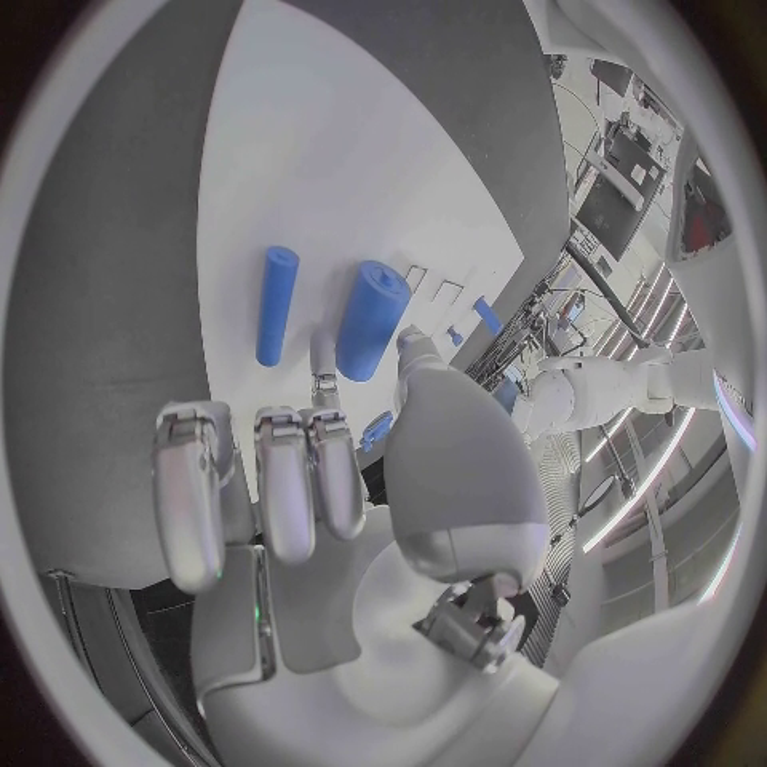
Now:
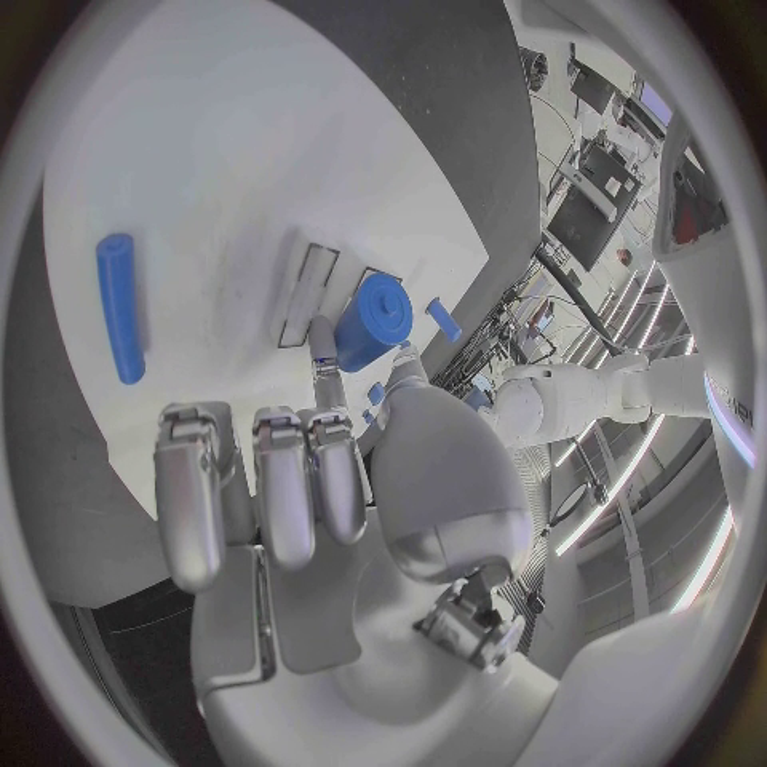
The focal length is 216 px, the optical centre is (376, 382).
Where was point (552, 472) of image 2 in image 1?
[582, 467]
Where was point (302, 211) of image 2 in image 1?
[403, 238]
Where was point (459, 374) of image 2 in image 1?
[492, 365]
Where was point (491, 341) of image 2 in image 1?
[523, 332]
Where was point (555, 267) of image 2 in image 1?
[583, 259]
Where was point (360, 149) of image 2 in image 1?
[443, 192]
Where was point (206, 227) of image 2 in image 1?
[340, 247]
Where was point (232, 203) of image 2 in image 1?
[360, 231]
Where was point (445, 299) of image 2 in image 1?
[488, 296]
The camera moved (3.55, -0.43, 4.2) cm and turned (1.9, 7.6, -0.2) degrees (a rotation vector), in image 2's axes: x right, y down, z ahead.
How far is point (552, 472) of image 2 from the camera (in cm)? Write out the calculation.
Same point in image 1: (582, 467)
Lens distortion: too large to triangulate
Depth ≈ 249.7 cm
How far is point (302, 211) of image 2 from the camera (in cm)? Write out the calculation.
Same point in image 1: (403, 238)
Lens distortion: too large to triangulate
Depth ≈ 8.7 cm
